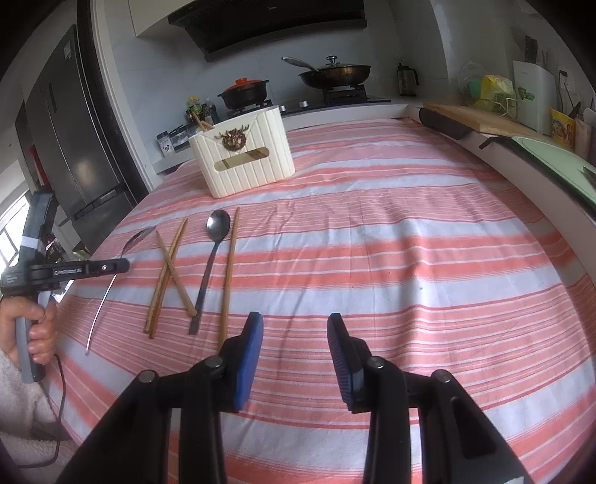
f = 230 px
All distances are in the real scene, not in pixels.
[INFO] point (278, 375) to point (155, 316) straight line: 152 mm
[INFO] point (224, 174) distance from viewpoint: 360 mm
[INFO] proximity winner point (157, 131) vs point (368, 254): point (368, 254)
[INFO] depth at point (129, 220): 469 mm
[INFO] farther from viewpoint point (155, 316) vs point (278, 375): point (155, 316)
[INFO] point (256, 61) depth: 912 mm
